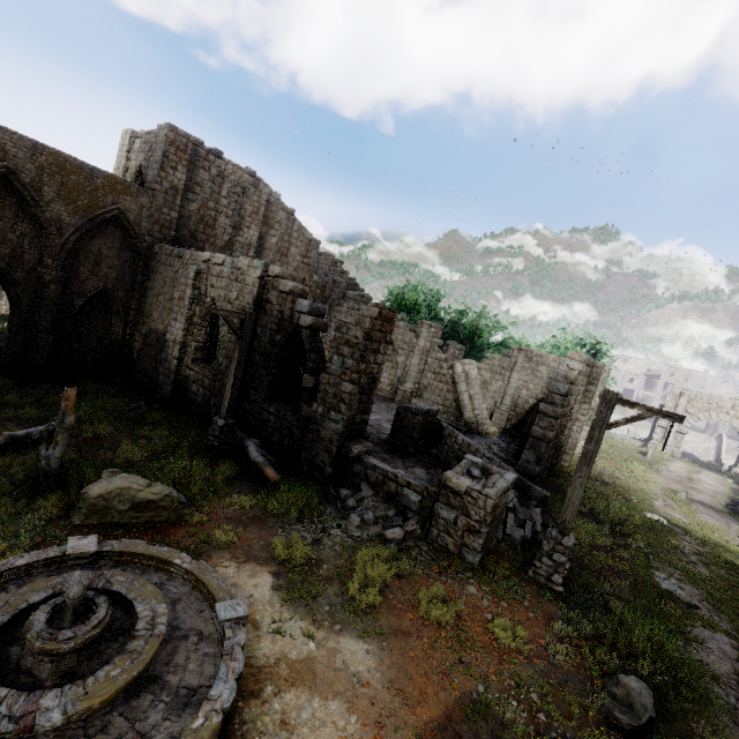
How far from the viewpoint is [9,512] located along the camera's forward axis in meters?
7.23

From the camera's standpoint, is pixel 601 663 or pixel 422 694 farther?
pixel 601 663

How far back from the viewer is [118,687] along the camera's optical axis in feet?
12.8

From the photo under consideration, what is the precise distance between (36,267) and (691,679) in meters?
24.6

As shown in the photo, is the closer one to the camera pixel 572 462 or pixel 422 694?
pixel 422 694

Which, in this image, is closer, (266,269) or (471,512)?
(471,512)

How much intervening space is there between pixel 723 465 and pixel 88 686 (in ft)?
159

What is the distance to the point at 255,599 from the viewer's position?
6305mm

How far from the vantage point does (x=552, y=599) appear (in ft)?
26.9

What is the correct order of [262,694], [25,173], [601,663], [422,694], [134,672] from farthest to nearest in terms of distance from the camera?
[25,173] > [601,663] > [422,694] > [262,694] > [134,672]

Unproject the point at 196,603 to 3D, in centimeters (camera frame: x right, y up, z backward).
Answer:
(-263, -357, -564)

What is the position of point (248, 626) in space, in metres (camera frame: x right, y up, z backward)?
(-1.88, -4.00, -5.76)

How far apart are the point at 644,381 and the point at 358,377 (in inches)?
2986

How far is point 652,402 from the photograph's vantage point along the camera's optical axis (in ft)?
215

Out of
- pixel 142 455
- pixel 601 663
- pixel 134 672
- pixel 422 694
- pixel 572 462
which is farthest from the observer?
pixel 572 462

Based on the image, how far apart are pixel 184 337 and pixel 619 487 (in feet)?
73.1

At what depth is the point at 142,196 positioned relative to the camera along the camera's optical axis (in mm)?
18516

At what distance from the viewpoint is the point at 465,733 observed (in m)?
4.96

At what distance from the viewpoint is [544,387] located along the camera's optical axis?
25844 millimetres

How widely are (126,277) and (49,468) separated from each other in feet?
46.5

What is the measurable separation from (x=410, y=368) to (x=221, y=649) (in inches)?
850

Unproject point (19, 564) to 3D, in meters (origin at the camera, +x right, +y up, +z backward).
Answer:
(-5.06, -2.81, -5.33)

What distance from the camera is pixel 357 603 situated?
659 centimetres
